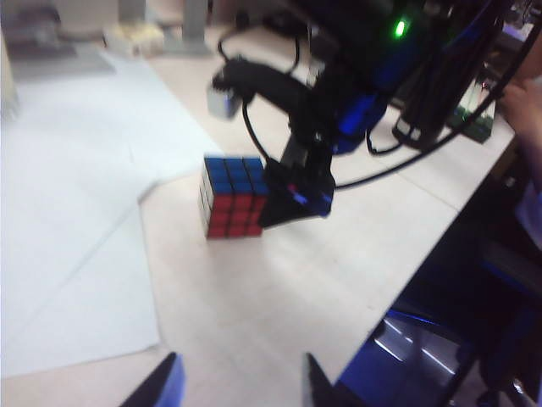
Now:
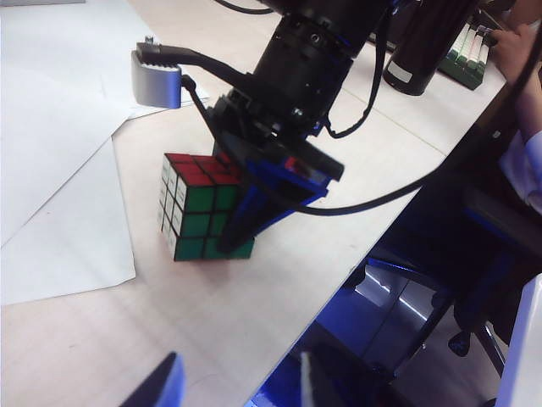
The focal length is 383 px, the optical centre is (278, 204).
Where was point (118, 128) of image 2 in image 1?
[145, 194]
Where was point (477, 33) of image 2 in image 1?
[483, 87]
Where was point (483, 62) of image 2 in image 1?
[491, 116]
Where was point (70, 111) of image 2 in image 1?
[101, 179]
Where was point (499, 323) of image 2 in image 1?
[528, 381]
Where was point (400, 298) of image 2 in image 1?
[425, 350]
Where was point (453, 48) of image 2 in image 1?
[460, 104]
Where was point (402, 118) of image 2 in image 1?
[413, 173]
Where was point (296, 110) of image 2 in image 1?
moved
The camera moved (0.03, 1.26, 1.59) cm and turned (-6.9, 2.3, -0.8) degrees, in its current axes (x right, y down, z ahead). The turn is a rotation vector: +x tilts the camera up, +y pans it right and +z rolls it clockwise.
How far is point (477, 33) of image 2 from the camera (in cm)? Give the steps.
In image 1: (483, 87)
Lens distortion: small
Corrected for the turn = (483, 87) rotated by (6.9, -2.3, 0.8) degrees = (474, 40)
Disparity in y = 40 - 33 = 7 px, too small to triangulate
Depth ≈ 85.3 cm
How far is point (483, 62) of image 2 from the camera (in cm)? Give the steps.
In image 1: (491, 116)
Lens distortion: small
Corrected for the turn = (491, 116) rotated by (6.9, -2.3, 0.8) degrees = (480, 71)
Disparity in y = 71 - 62 = 9 px, too small to triangulate
Depth ≈ 73.2 cm
